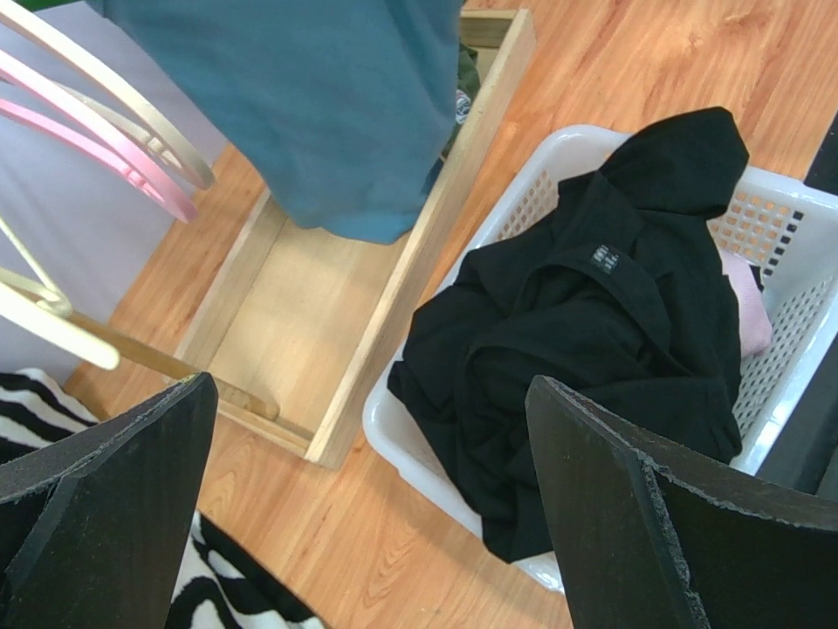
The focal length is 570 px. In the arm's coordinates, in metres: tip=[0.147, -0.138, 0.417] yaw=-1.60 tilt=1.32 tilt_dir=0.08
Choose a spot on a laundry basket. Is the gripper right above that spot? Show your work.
Laundry basket: at (802, 232)
Spot straight below the gripper: (556, 522)
Error right in the image ≈ 0.217 m
Error up in the image ≈ 0.201 m
Image right, in the arm's axes = (cos(yaw), sin(yaw)) = (cos(-1.60), sin(-1.60)) = (-0.029, -1.000)
Image up, in the arm's axes = (-sin(yaw), cos(yaw)) = (1.000, -0.029)
Move = error right × image right + error up × image up = 0.217 × (-0.029, -1.000) + 0.201 × (1.000, -0.029) = (0.195, -0.223) m
New position = tip + move = (0.147, -0.138) + (0.195, -0.223) = (0.342, -0.361) m
Length of the move = √(0.195² + (-0.223)²) = 0.296 m
Lined up (within 0.02 m)? 0.296 ≥ 0.02, so no
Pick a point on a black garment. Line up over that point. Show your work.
Black garment: at (593, 304)
Spot straight below the gripper: (556, 522)
Error right in the image ≈ 0.057 m
Error up in the image ≈ 0.123 m
Image right, in the arm's axes = (cos(yaw), sin(yaw)) = (cos(-1.60), sin(-1.60)) = (-0.029, -1.000)
Image up, in the arm's axes = (-sin(yaw), cos(yaw)) = (1.000, -0.029)
Move = error right × image right + error up × image up = 0.057 × (-0.029, -1.000) + 0.123 × (1.000, -0.029) = (0.121, -0.061) m
New position = tip + move = (0.147, -0.138) + (0.121, -0.061) = (0.268, -0.199) m
Length of the move = √(0.121² + (-0.061)²) = 0.136 m
Lined up already (within 0.02 m)? 0.136 ≥ 0.02, so no
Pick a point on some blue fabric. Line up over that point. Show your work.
Blue fabric: at (309, 127)
Spot straight below the gripper: (556, 522)
Error right in the image ≈ -0.159 m
Error up in the image ≈ 0.331 m
Image right, in the arm's axes = (cos(yaw), sin(yaw)) = (cos(-1.60), sin(-1.60)) = (-0.029, -1.000)
Image up, in the arm's axes = (-sin(yaw), cos(yaw)) = (1.000, -0.029)
Move = error right × image right + error up × image up = -0.159 × (-0.029, -1.000) + 0.331 × (1.000, -0.029) = (0.336, 0.149) m
New position = tip + move = (0.147, -0.138) + (0.336, 0.149) = (0.483, 0.011) m
Length of the move = √(0.336² + 0.149²) = 0.368 m
Lined up already (within 0.02 m)? 0.368 ≥ 0.02, so no
